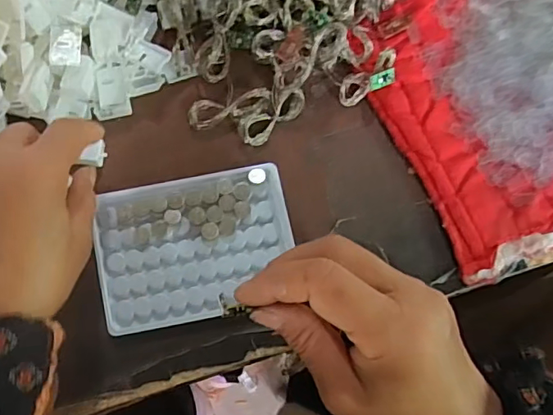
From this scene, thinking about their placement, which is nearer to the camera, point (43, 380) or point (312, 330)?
point (43, 380)

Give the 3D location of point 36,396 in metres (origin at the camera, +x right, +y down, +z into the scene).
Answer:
(-0.107, 0.084, 0.215)

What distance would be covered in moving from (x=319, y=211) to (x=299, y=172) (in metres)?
0.03

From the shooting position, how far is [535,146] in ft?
1.30

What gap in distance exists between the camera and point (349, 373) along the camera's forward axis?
9.50 inches

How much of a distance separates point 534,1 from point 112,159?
1.042 feet

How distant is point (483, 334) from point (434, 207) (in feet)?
2.29

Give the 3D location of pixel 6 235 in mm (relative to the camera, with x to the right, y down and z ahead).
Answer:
(-122, 12, 221)

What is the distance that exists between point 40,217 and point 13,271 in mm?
28

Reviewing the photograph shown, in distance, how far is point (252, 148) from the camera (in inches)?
14.69

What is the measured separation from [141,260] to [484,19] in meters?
0.30

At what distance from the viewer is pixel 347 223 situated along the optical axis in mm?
373

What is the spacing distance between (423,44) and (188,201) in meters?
0.20

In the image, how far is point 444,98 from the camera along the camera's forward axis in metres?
0.40

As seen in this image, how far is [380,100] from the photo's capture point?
0.39 meters

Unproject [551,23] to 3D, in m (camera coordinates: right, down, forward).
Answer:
(0.184, -0.124, 0.407)

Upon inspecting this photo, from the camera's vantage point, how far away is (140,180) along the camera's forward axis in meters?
0.36

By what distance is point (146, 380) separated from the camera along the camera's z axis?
12.61 inches

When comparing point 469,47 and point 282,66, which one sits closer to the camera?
point 282,66

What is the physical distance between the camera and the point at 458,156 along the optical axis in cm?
39.1

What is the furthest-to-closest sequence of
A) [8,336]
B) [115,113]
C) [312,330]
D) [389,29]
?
[389,29] → [115,113] → [312,330] → [8,336]

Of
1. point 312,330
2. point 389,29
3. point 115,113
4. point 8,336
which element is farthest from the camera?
point 389,29

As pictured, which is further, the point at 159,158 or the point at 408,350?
the point at 159,158
